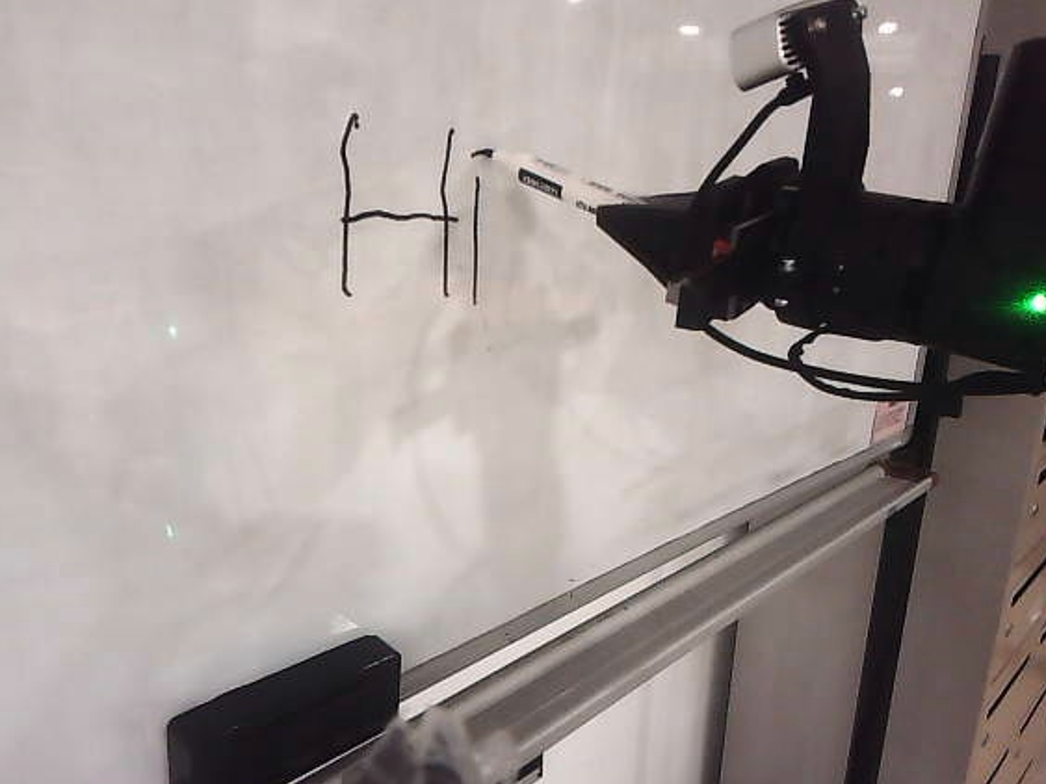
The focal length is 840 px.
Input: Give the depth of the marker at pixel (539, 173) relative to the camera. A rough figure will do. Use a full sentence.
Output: Relative to the camera, the marker at pixel (539, 173) sits at a depth of 45cm.
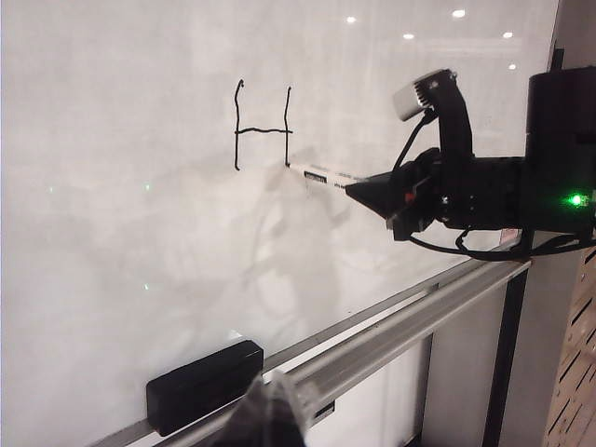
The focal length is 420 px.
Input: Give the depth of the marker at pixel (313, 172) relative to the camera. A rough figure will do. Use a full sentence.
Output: Relative to the camera, the marker at pixel (313, 172) sits at a depth of 48cm.
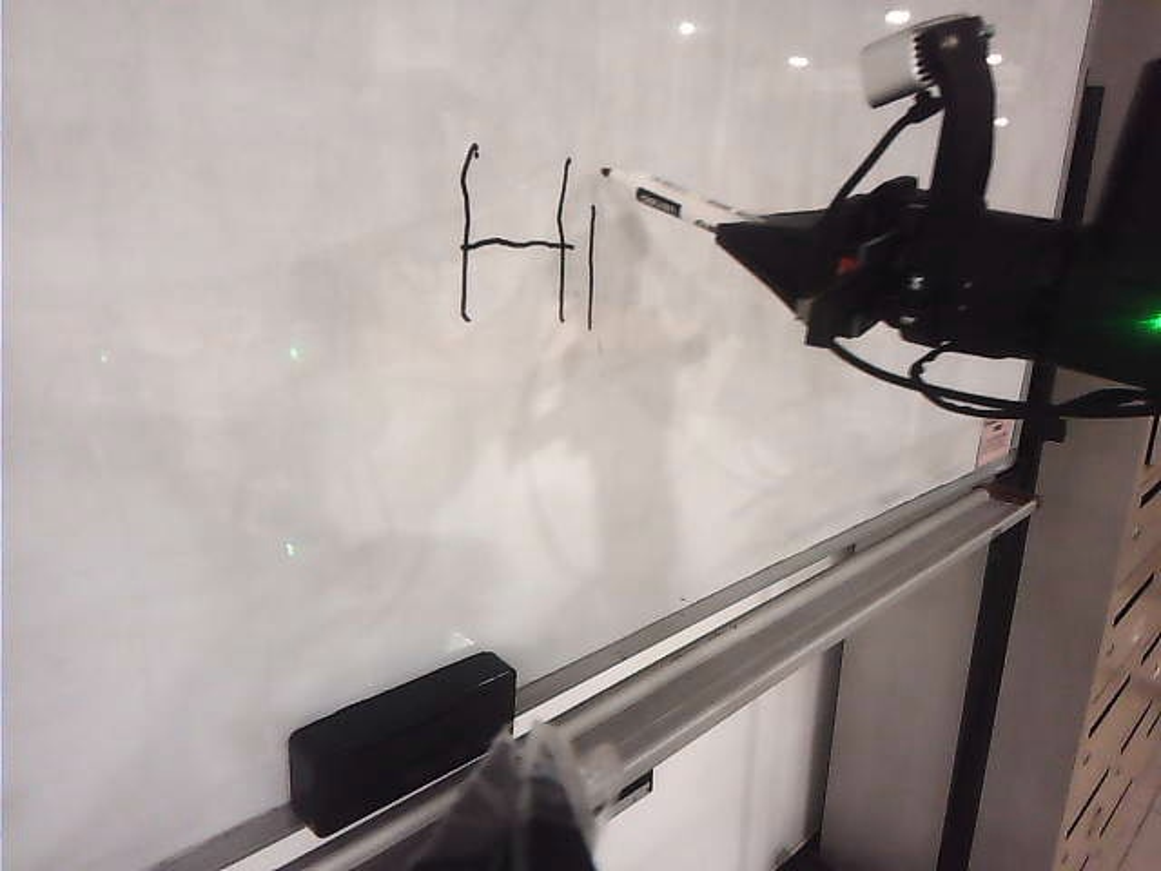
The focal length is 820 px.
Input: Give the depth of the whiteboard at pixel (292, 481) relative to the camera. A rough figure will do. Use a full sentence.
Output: Relative to the camera, the whiteboard at pixel (292, 481) sits at a depth of 38cm.
